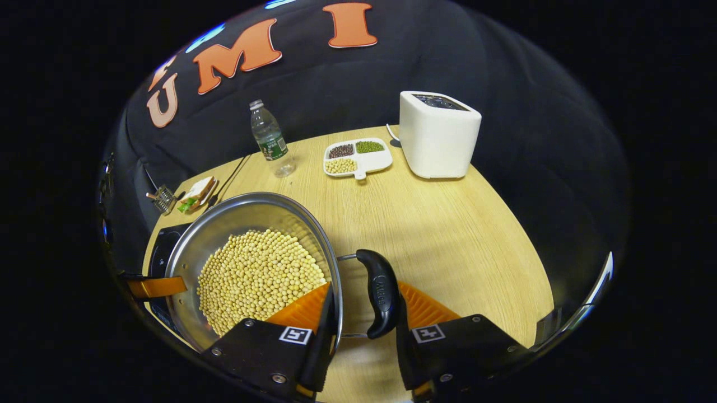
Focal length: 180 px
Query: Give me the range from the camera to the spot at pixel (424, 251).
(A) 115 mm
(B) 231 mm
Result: B
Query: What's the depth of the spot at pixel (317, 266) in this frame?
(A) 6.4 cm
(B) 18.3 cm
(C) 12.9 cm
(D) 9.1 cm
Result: B
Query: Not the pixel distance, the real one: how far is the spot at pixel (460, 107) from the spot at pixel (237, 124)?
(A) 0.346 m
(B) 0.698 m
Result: B
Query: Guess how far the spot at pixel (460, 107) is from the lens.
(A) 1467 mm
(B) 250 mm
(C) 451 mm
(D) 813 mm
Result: B
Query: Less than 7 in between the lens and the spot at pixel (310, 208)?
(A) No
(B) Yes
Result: A
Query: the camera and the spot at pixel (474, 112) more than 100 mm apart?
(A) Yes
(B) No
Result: A
